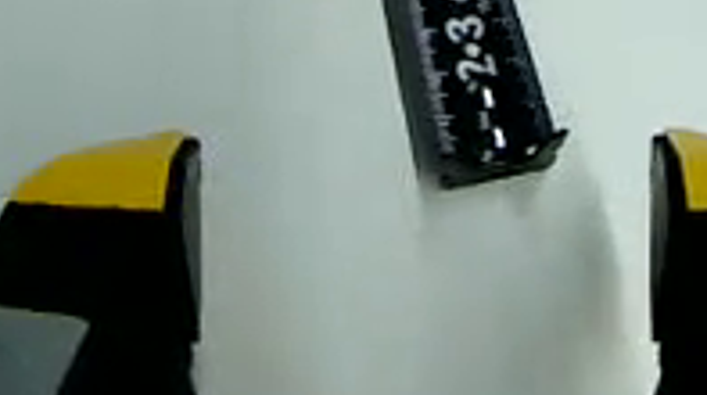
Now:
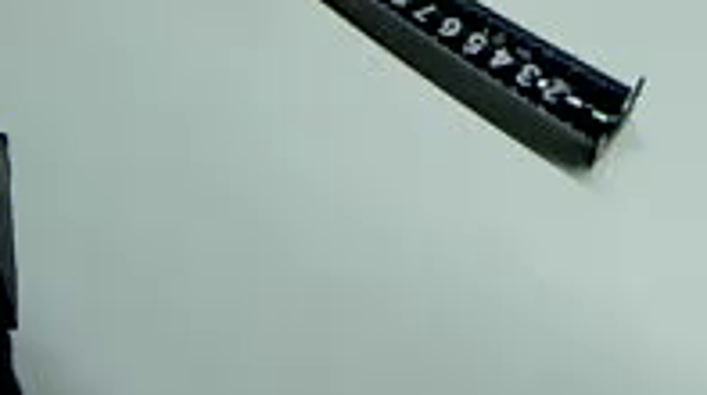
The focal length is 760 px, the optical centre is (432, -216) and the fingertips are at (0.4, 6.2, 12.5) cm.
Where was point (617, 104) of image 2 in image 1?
[524, 143]
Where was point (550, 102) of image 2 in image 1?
[459, 80]
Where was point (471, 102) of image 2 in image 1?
[389, 14]
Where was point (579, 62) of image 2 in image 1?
[527, 56]
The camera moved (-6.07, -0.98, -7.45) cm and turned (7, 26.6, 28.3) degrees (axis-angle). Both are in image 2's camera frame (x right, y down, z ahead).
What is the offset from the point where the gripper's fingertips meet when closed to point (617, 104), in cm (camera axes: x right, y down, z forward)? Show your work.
In image 1: (524, 143)
Lens distortion: significant, but it mostly cancels in the depth
Without the rotation = (524, 143) rotated by (-7, -26.6, -28.3) degrees = (370, 255)
Disparity in x = 370 - 617 = -247 px
Pixels from centre = 370 - 432 = -62 px
Depth = (focal length * move right - pixels from centre * move ahead) / disparity = (760 * (-6.07) - (-62) * (-7.45)) / (-247) = (-4613.2 - 461.9) / (-247) = -5075.1 / (-247) = 20.5 cm
Right of the camera: about 5.4 cm
Down from the camera: about 9.4 cm
Offset = (right, down, depth) - fingertips = (5.4, 9.4, 20.5) - (0.4, 6.2, 12.5) = (5.0, 3.2, 8.0) cm
Between the fingers? no
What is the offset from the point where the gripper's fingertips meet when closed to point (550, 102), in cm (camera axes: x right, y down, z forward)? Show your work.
In image 1: (459, 80)
Lens distortion: significant, but it mostly cancels in the depth
Without the rotation = (459, 80) rotated by (-7, -26.6, -28.3) degrees = (278, 245)
Disparity in x = 278 - 550 = -272 px
Pixels from centre = 278 - 432 = -154 px
Depth = (focal length * move right - pixels from centre * move ahead) / disparity = (760 * (-6.07) - (-154) * (-7.45)) / (-272) = (-4613.2 - 1147.3) / (-272) = -5760.5 / (-272) = 21.2 cm
Right of the camera: about 3.6 cm
Down from the camera: about 9.5 cm
Offset = (right, down, depth) - fingertips = (3.6, 9.5, 21.2) - (0.4, 6.2, 12.5) = (3.2, 3.3, 8.7) cm
Between the fingers? no
